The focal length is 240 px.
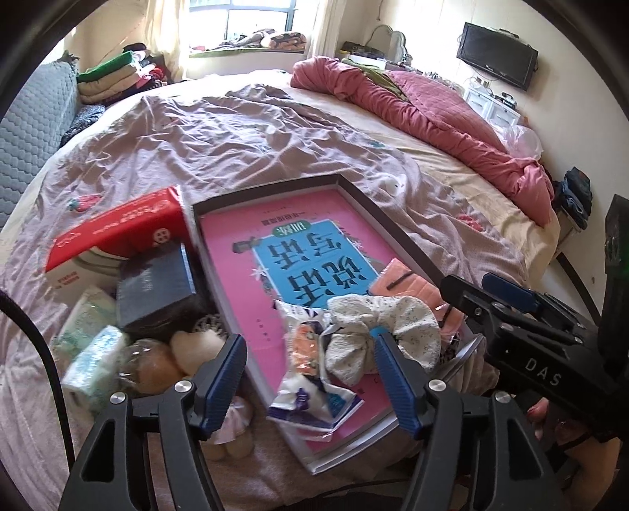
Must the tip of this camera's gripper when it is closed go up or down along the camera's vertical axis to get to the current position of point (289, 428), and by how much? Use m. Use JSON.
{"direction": "down", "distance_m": 0.074}

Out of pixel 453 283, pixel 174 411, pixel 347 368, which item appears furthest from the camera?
pixel 347 368

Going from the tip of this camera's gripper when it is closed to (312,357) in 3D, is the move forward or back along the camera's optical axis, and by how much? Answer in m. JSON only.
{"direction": "forward", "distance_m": 0.039}

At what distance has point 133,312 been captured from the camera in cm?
14.7

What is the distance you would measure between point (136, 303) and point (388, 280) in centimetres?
22.3

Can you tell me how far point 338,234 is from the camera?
0.30 meters

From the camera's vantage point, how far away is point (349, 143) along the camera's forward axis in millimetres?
476

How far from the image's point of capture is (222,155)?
0.40 meters

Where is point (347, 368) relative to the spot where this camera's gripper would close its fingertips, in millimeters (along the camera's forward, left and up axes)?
(41, -27, -36)

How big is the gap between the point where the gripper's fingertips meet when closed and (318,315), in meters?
0.08

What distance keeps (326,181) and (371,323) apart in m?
0.24

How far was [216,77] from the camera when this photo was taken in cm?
106.0

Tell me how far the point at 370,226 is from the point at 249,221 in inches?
6.43

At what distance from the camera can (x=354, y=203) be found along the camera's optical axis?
0.34 m

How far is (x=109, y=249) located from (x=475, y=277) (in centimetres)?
43.9

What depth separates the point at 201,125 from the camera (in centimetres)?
49.1

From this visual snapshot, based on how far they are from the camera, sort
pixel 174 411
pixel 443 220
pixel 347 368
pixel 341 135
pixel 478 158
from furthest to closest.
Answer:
pixel 478 158, pixel 341 135, pixel 443 220, pixel 347 368, pixel 174 411

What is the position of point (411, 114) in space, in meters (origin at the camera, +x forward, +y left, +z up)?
(0.656, -0.349, 0.563)

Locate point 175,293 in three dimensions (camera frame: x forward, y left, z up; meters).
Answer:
(0.161, 0.103, -0.014)

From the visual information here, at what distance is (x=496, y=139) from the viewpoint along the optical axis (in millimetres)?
616

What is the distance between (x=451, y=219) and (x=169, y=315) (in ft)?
1.32

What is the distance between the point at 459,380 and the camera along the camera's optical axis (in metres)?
0.22

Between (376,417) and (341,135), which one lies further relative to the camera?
(341,135)

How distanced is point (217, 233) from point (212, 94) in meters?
0.76

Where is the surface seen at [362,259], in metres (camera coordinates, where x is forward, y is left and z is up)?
(0.282, -0.059, 0.018)

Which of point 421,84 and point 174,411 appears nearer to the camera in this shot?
point 174,411
